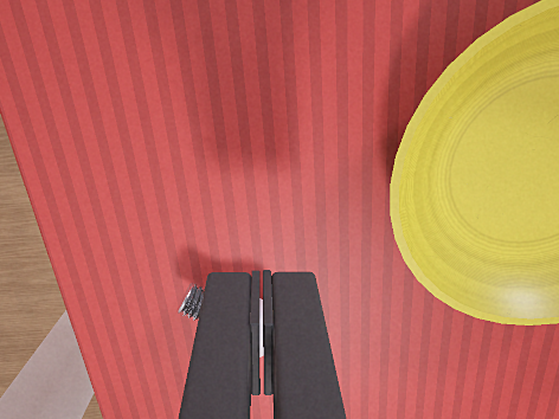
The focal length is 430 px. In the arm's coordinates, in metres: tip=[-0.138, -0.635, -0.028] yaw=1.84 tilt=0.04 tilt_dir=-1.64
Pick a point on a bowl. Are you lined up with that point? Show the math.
Bowl: pixel (528, 166)
Going straight down, the gripper lands at: (265, 233)
Offset right in the image ≈ 0.094 m
Offset up in the image ≈ 0.030 m
Image right, in the arm's axes = (cos(yaw), sin(yaw)) = (cos(1.84), sin(1.84)) = (-0.266, 0.964)
Image up, in the arm's axes = (-sin(yaw), cos(yaw)) = (-0.964, -0.266)
Move = offset right × image right + offset up × image up = 0.094 × (-0.266, 0.964) + 0.030 × (-0.964, -0.266) = (-0.054, 0.083) m
Target = tip + move = (-0.138, -0.635) + (-0.054, 0.083) = (-0.192, -0.552) m
Distance to move = √((-0.054)² + 0.083²) = 0.099 m
Lined up (within 0.02 m)? 0.099 ≥ 0.02, so no
